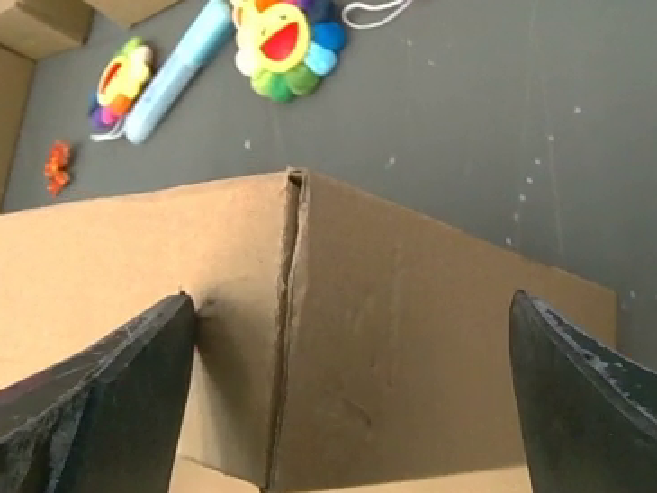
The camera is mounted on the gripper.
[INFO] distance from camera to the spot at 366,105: 14.8 in
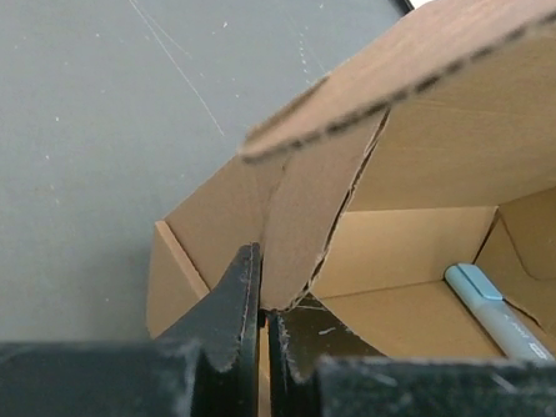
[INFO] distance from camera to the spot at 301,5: 19.0 in
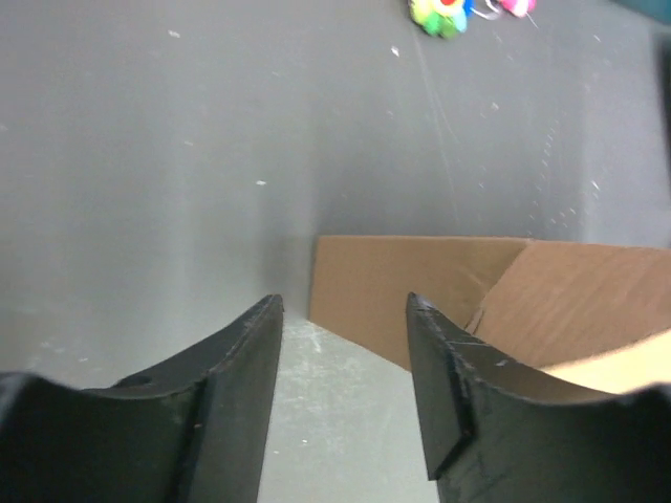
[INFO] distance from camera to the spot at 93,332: 9.3 in
